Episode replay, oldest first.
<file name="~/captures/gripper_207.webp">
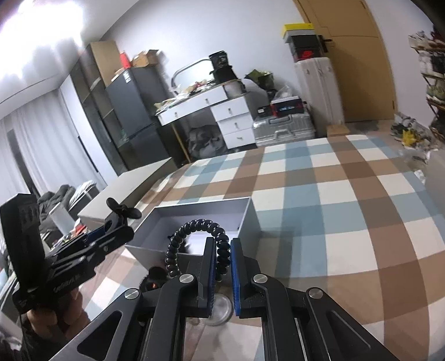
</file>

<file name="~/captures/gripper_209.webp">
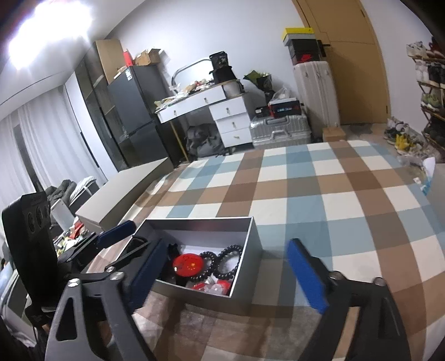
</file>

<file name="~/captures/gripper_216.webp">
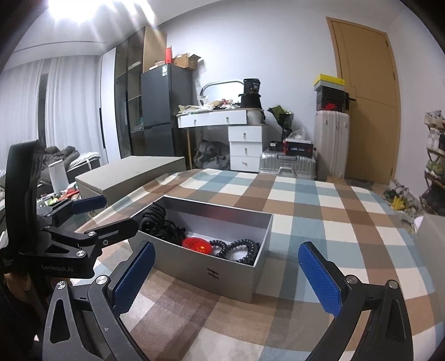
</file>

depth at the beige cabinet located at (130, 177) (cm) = 45
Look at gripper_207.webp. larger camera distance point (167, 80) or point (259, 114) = point (167, 80)
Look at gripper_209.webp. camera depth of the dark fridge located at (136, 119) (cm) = 170
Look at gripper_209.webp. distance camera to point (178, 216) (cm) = 35
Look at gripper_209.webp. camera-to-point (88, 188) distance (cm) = 128
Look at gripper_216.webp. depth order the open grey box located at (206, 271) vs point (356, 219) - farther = point (356, 219)
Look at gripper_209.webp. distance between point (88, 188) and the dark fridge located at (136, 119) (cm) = 98
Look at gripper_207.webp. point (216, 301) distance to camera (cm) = 18
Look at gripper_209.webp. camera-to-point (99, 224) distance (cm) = 37
